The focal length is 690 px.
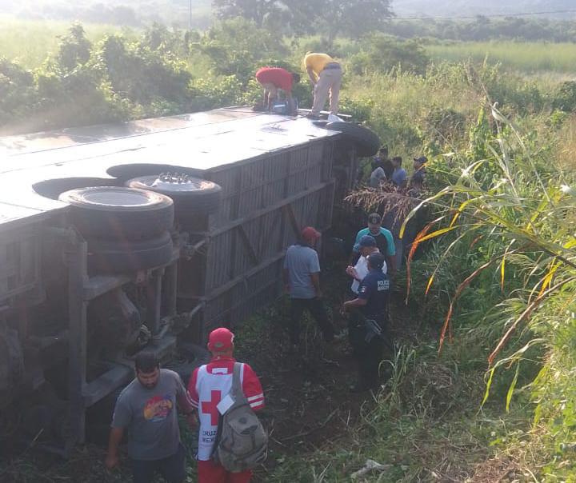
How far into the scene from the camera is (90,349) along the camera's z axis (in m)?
5.45

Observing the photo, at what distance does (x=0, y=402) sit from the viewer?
4.58m

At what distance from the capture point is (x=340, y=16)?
58062mm

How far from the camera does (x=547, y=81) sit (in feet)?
82.6

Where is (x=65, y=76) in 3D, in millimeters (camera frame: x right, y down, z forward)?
(-3772, -2797, 11625)

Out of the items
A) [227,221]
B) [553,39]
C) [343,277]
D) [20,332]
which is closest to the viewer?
[20,332]

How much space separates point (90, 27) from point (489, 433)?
109 ft

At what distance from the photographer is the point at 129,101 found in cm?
1288

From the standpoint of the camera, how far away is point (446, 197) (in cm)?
990

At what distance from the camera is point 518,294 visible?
7.42m

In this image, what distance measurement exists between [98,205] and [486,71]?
18195 millimetres

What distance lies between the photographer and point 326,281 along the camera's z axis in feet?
33.3

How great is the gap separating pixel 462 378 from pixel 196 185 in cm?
304

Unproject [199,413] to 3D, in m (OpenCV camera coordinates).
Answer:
(-0.57, 1.10, 4.39)

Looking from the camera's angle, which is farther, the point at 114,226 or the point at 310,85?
the point at 310,85

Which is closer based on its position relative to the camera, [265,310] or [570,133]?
[265,310]

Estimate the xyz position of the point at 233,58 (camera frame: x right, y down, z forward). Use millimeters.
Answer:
(-1568, -5229, 19641)

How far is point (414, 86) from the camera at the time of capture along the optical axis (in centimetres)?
1942

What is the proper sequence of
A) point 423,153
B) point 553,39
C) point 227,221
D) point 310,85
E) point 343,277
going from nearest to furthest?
point 227,221 → point 343,277 → point 423,153 → point 310,85 → point 553,39

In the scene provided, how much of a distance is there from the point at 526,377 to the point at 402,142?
938cm

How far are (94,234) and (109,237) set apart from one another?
112mm

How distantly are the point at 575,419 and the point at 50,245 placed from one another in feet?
12.5

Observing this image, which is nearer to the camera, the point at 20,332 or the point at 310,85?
the point at 20,332
